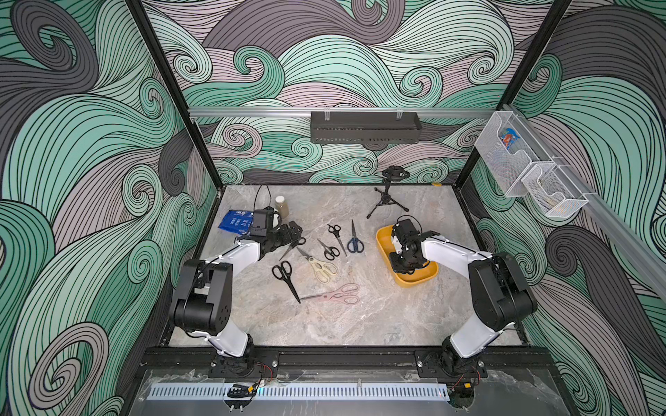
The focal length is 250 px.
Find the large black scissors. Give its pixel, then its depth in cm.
(283, 272), 94.1 cm
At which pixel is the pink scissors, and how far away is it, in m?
(343, 294), 0.885 m
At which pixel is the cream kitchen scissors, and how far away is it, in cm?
(322, 270), 93.8 cm
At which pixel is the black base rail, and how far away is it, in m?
(193, 360), 0.762 m
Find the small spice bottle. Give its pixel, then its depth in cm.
(282, 207), 104.8 cm
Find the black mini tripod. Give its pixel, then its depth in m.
(394, 173), 0.887 m
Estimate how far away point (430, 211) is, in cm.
113.9
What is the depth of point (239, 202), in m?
1.172
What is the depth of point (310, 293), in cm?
89.6
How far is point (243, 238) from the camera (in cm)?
69.5
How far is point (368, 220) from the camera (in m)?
1.099
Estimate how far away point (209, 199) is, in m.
1.195
